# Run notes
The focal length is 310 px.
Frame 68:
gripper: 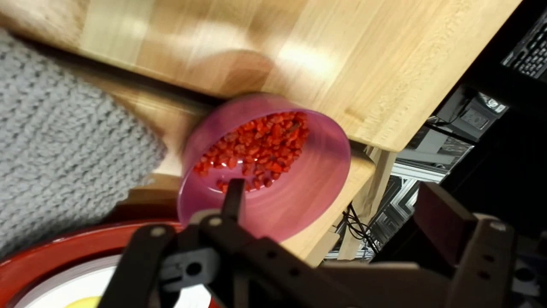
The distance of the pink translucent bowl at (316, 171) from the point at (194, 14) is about 146 millimetres.
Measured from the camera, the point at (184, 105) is 200 millimetres away.
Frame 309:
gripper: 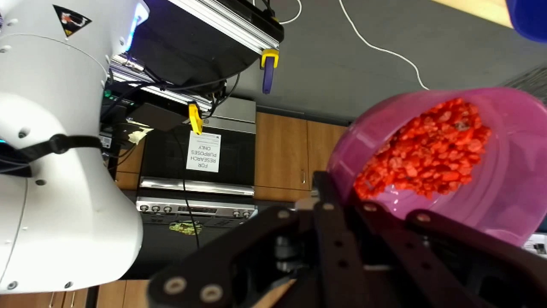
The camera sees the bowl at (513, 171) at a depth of 191 millimetres.
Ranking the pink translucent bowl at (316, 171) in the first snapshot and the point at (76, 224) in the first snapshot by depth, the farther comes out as the pink translucent bowl at (316, 171) in the first snapshot.
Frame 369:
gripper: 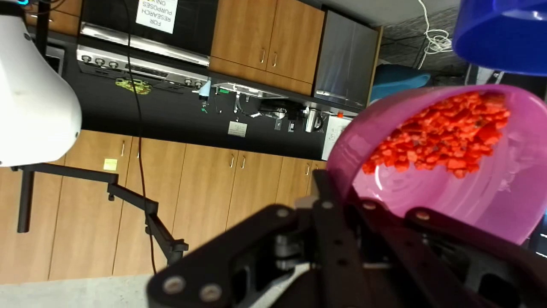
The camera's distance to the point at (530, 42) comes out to 152 millimetres.
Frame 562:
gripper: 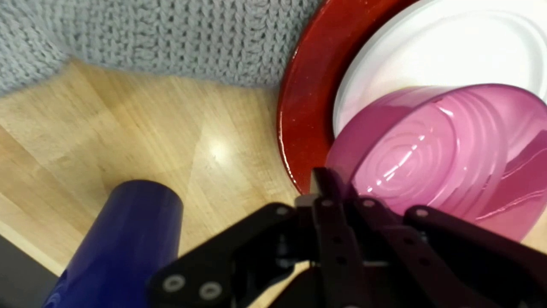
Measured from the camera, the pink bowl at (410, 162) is 197 millimetres away.
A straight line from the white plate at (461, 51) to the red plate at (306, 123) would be 113 millimetres long.
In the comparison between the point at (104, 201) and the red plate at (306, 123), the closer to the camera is the red plate at (306, 123).
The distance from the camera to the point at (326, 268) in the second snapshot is 84 millimetres.
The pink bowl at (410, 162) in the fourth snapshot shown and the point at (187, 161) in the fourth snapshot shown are 172 millimetres apart.
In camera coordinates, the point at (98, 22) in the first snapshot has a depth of 156 millimetres.
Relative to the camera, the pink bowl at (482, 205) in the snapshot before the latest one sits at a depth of 208 millimetres.
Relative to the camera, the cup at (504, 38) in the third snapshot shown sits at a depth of 151 millimetres.
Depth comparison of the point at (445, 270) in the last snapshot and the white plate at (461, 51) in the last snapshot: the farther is the white plate at (461, 51) in the last snapshot.
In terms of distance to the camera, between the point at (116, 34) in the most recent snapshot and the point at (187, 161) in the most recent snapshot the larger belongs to the point at (187, 161) in the most recent snapshot.
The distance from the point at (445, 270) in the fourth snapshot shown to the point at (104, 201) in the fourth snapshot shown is 285 millimetres.
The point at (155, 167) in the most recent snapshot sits 266 millimetres from the camera.
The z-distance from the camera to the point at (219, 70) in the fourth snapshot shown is 184 millimetres.
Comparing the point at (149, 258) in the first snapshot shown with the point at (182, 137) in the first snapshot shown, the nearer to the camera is the point at (149, 258) in the first snapshot shown.
